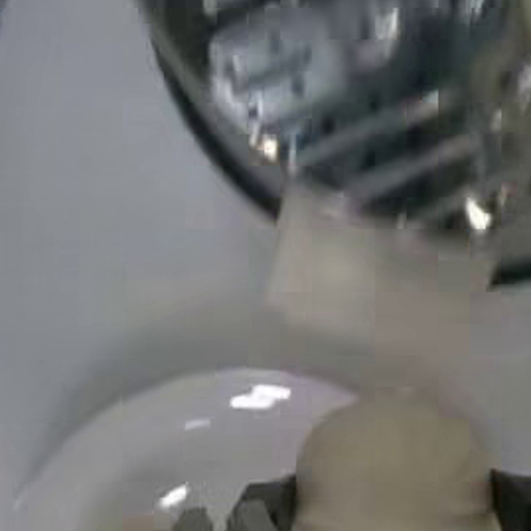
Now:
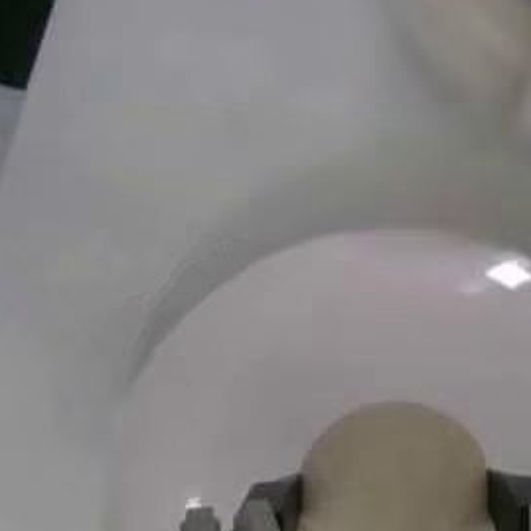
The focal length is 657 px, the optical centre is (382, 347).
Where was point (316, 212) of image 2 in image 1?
[168, 360]
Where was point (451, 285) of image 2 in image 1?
[280, 418]
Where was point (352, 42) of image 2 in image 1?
[195, 219]
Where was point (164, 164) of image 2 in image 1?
[37, 327]
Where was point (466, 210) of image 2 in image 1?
[295, 353]
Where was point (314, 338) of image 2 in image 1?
[165, 468]
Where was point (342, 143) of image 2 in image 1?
[188, 302]
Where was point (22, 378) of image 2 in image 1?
out of view
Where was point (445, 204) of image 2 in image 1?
[276, 349]
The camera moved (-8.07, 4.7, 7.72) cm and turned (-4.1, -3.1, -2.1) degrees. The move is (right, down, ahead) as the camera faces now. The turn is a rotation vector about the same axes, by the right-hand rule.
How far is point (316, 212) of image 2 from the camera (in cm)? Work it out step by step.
In image 1: (168, 360)
Lens distortion: small
Without the rotation = (168, 360) rotated by (4.1, 3.1, 2.1) degrees = (207, 306)
Parallax in x = 207 - 316 = -109 px
Pixels from centre = 207 - 382 = -175 px
Depth = (focal length * move right - pixels from centre * move ahead) / parallax = (657 * (-8.07) - (-175) * 7.72) / (-109) = (-5301.99 - (-1351)) / (-109) = -3950.99 / (-109) = 36.2 cm
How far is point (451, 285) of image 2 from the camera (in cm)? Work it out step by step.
In image 1: (280, 418)
Lens distortion: small
Without the rotation = (280, 418) rotated by (4.1, 3.1, 2.1) degrees = (315, 367)
Parallax in x = 315 - 451 = -136 px
Pixels from centre = 315 - 382 = -67 px
Depth = (focal length * move right - pixels from centre * move ahead) / parallax = (657 * (-8.07) - (-67) * 7.72) / (-136) = (-5301.99 - (-517.24)) / (-136) = -4784.75 / (-136) = 35.2 cm
